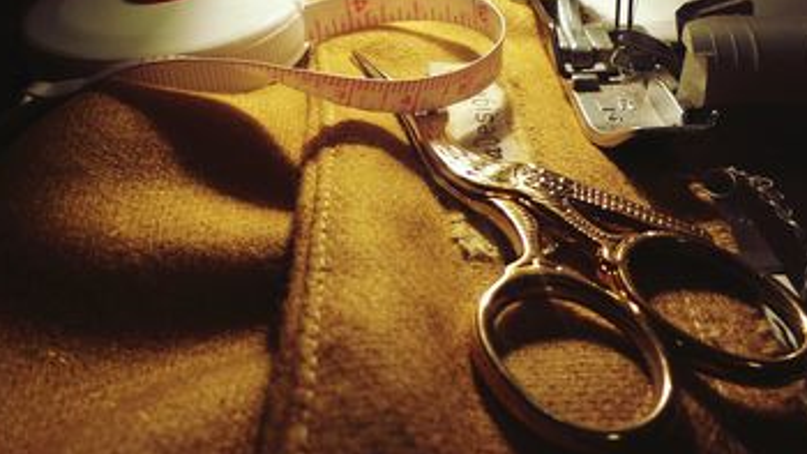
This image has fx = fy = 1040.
Report the longest visible dimension of the scissors handle loop at 589,300. -> 30 millimeters
To grasp the scissors handle loop at 589,300, what opening width is needed? -> 21 millimeters
Looking at this photo, what's the depth of the measuring tape? -> 187 millimeters
